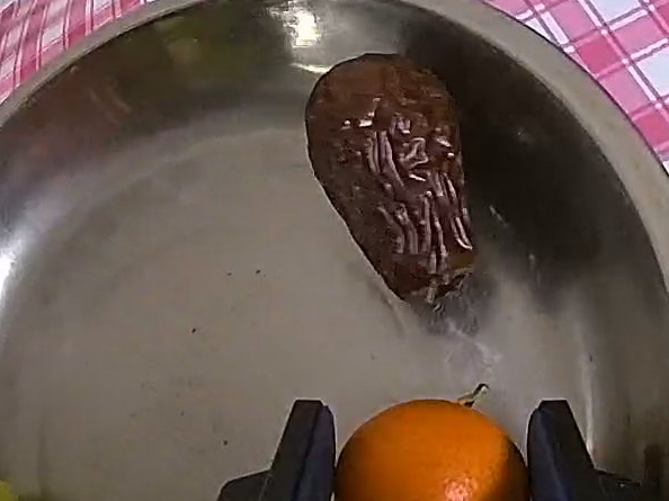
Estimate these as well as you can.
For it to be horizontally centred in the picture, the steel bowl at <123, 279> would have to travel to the right.
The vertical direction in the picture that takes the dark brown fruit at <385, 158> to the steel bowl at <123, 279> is down.
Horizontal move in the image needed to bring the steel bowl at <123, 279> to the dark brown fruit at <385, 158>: right.
